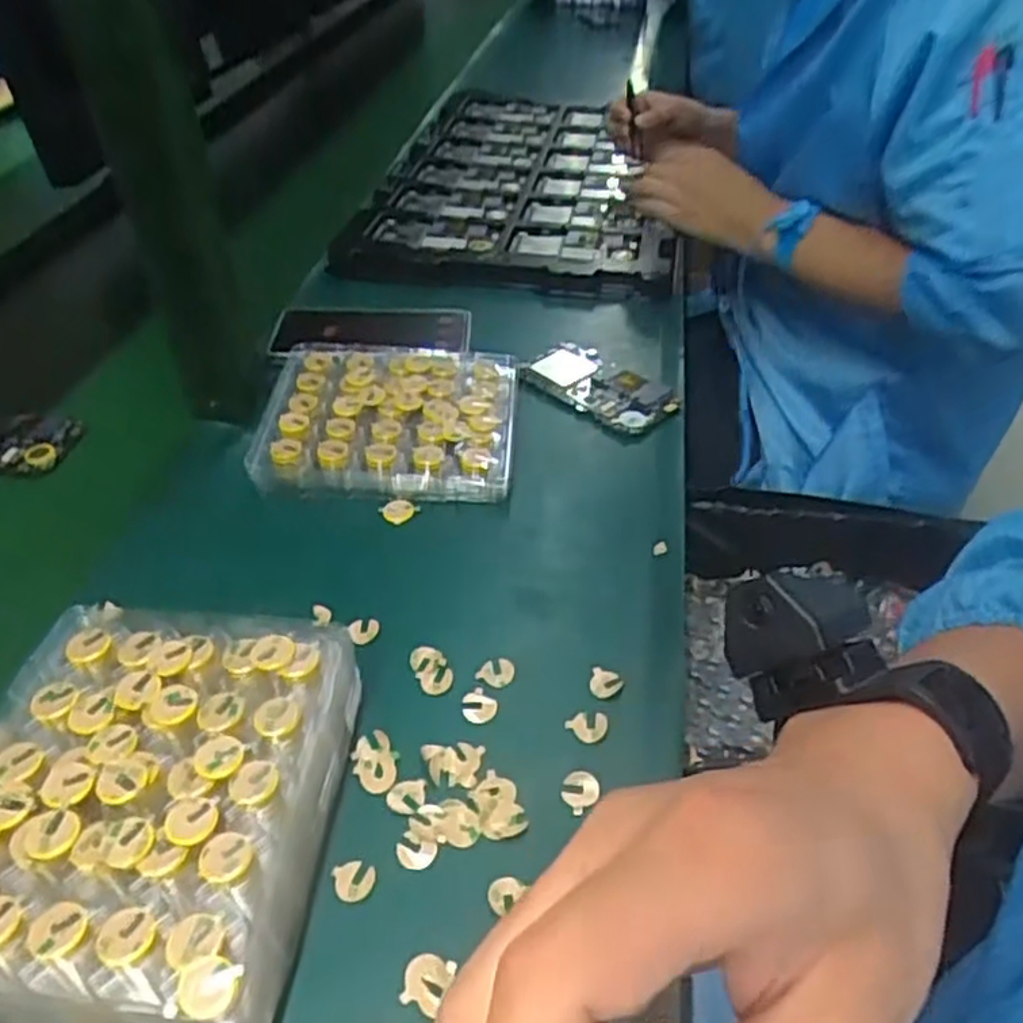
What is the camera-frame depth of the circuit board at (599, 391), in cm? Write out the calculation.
Opposite edges: (538, 356), (662, 421)
True size across the view ~ 10.9 cm
Size in the image = sqrt((662 - 538)**2 + (421 - 356)**2) = 140 px
Focal length ~ 840 px
Distance = focal length * true size / size in the image = 840 * 10.9 / 140 = 65.4 cm
